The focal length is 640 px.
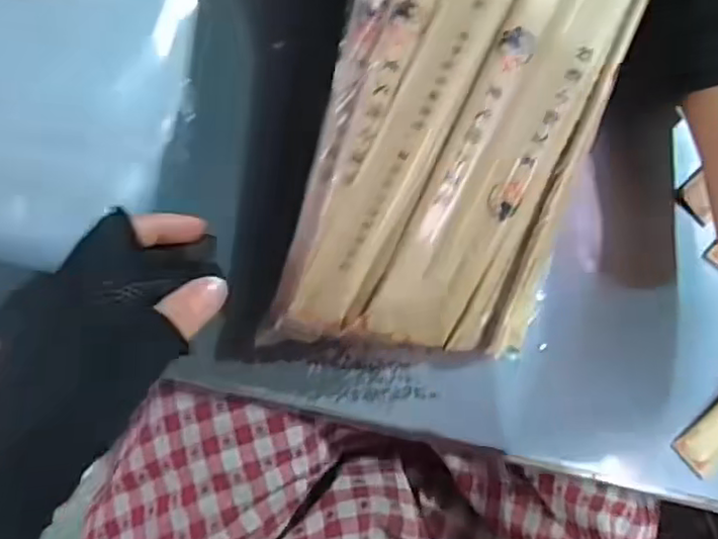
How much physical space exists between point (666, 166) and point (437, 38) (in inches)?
7.52

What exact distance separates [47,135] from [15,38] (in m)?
0.052

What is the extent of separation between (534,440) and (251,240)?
21.5 cm

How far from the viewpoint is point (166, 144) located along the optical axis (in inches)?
14.83

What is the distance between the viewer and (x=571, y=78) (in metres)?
0.310

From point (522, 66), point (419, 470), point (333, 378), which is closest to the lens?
point (522, 66)

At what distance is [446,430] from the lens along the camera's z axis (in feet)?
1.311

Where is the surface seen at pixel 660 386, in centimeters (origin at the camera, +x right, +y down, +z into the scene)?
(19.2, 7.3, 40.7)

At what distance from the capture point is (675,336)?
402 millimetres

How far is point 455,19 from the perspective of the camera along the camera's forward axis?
0.301 metres

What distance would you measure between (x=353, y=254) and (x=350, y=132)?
2.45 inches

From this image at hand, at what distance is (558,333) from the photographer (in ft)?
1.353

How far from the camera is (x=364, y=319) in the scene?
344mm

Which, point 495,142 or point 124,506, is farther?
point 124,506

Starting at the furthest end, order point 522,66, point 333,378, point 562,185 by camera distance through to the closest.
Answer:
point 333,378 > point 562,185 > point 522,66

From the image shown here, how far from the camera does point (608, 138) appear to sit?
0.400 metres

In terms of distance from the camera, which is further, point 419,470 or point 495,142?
point 419,470

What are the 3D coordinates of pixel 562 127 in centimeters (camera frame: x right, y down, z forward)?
(10.6, -7.4, 32.2)

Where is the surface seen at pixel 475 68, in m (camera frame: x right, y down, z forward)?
(0.058, -0.100, 0.306)

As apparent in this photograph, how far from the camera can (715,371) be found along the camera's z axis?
0.402 meters

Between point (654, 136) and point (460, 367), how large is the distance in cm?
18.9

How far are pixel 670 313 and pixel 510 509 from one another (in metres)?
0.161

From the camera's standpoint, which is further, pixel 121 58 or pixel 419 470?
pixel 419 470
